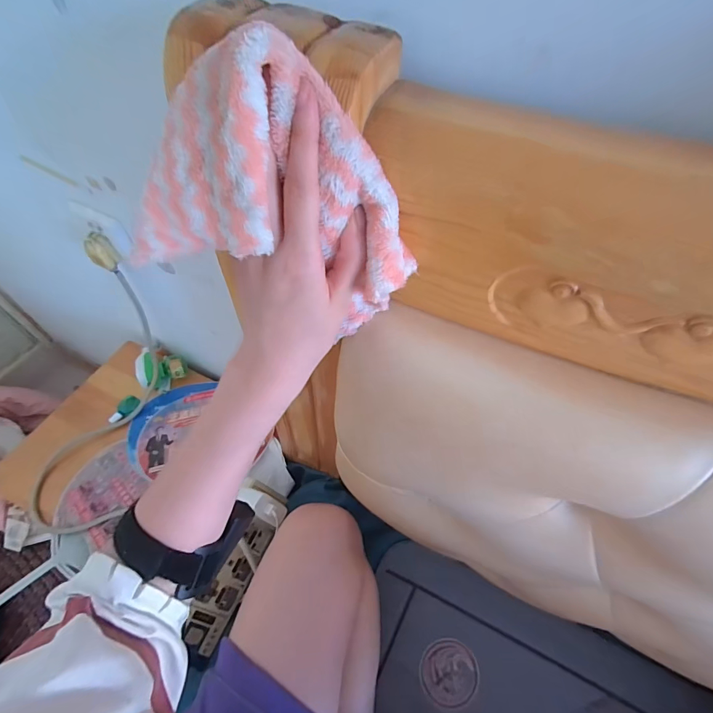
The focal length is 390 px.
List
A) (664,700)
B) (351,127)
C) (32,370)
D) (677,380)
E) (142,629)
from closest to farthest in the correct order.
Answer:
(351,127) < (677,380) < (142,629) < (664,700) < (32,370)

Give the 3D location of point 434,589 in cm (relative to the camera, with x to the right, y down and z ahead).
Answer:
(11.0, 33.0, 55.0)

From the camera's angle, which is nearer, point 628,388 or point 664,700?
point 628,388

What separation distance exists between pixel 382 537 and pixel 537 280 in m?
0.495

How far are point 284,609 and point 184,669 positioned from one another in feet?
0.742

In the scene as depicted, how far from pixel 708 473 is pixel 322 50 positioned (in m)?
0.275

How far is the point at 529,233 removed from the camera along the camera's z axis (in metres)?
0.186

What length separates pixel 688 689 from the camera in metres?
0.487

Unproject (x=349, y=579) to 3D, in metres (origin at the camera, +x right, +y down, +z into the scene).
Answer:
(-0.009, 0.273, 0.475)

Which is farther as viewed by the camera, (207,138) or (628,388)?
(628,388)

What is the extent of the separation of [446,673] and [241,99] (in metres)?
0.654

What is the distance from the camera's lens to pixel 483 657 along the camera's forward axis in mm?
518

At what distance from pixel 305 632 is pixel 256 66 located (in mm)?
525

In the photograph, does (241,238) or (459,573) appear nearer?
(241,238)

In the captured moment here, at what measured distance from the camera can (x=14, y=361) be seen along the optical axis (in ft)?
3.701

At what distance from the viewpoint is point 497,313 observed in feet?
0.762

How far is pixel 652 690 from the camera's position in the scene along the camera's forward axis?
493mm

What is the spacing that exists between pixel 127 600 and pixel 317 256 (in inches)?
9.34

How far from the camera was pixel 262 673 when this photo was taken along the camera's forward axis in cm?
43.1

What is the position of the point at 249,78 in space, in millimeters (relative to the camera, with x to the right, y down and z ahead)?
(-41, -107, 149)

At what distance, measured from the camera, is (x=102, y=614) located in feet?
0.756

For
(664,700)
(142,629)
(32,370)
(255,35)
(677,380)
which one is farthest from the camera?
(32,370)

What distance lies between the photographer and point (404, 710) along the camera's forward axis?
0.502 m
